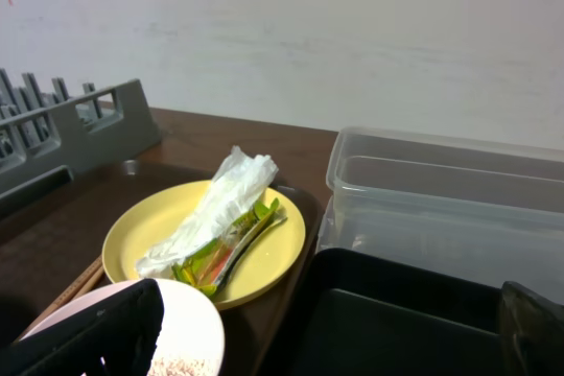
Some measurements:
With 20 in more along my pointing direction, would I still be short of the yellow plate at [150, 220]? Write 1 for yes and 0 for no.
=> 0
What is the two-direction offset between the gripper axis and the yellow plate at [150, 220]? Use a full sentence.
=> Aligning the claw with the yellow plate at [150, 220] in the tool frame takes 7.2 in left and 4.2 in down.
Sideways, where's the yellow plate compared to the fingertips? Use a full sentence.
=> Compared with the fingertips, the yellow plate sits off to the side by 7.2 in left.
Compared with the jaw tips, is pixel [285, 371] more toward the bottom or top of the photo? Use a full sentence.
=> Pixel [285, 371] is closer to the bottom edge than the jaw tips.
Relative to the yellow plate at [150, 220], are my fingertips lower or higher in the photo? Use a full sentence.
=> The fingertips are lower in the photo.
